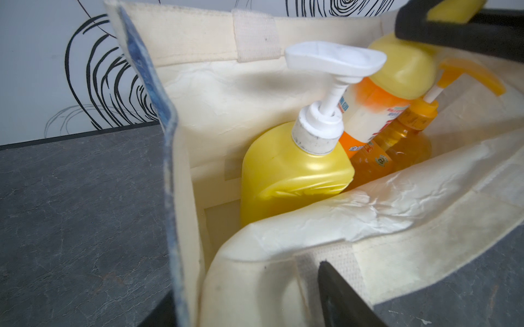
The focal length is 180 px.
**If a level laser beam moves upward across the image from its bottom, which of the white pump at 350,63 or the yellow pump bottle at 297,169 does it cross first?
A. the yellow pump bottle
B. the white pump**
A.

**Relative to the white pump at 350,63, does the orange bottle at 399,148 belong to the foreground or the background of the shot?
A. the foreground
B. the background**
B.

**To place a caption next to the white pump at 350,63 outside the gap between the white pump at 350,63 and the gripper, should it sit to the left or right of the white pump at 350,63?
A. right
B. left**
A.

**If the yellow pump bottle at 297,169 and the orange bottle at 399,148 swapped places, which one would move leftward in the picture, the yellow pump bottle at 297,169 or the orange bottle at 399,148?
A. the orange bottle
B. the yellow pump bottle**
A.

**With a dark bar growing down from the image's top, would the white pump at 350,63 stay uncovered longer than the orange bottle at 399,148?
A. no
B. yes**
A.

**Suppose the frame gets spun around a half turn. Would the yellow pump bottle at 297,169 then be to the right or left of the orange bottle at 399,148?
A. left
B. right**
B.

